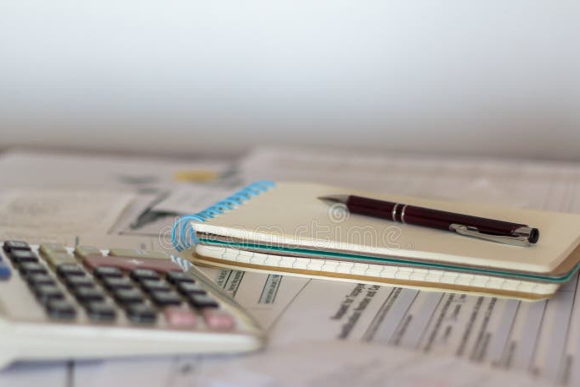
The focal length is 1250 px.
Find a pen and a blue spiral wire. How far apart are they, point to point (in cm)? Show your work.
Pen: at (440, 220), depth ≈ 66.3 cm
Blue spiral wire: at (213, 211), depth ≈ 68.6 cm
Offset in the image plane ≈ 12.2 cm
Depth offset = 68.6 − 66.3 = 2.3 cm
Straight-line distance = √(offset in the image plane² + depth offset²) = √(12.2² + 2.3²) = 12.4 cm
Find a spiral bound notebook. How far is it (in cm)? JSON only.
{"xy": [385, 242], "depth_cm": 64.1}
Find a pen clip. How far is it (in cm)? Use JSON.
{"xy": [490, 237], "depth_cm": 64.6}
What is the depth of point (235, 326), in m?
0.55
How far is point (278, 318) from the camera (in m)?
0.60
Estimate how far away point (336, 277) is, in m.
0.65
